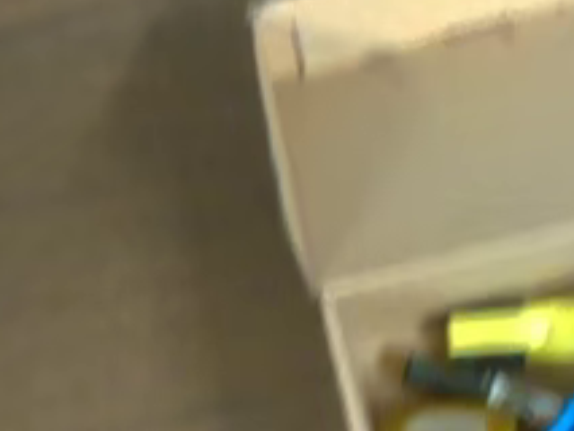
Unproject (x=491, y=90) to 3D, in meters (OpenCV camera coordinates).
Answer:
(0.086, -0.053, 0.371)

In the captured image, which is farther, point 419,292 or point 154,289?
point 154,289

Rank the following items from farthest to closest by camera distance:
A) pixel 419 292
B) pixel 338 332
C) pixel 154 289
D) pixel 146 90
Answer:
1. pixel 146 90
2. pixel 154 289
3. pixel 419 292
4. pixel 338 332

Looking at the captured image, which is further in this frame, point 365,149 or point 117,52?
point 117,52

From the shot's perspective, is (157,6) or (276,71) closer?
(276,71)

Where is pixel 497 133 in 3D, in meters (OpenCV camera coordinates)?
(0.084, -0.033, 0.351)

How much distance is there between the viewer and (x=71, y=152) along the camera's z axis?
1.518ft

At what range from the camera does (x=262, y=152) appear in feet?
1.467

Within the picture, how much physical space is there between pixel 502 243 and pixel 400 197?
4.4cm

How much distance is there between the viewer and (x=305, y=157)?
36.3 cm

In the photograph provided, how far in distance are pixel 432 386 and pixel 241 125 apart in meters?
0.163

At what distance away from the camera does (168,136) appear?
0.457 meters

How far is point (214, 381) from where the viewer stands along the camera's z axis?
416 mm

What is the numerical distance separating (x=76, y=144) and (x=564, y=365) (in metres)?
0.267

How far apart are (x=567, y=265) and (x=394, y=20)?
0.435 feet

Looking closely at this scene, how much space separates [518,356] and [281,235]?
0.413 feet

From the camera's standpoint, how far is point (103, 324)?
433 mm

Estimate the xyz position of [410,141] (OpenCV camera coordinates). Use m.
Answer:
(0.050, -0.030, 0.358)

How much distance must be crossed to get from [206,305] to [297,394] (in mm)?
63

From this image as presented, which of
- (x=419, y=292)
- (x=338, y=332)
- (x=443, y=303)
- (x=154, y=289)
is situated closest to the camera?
(x=338, y=332)

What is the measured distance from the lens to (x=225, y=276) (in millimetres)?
430

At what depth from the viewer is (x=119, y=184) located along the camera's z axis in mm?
453

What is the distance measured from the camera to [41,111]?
47.3 centimetres
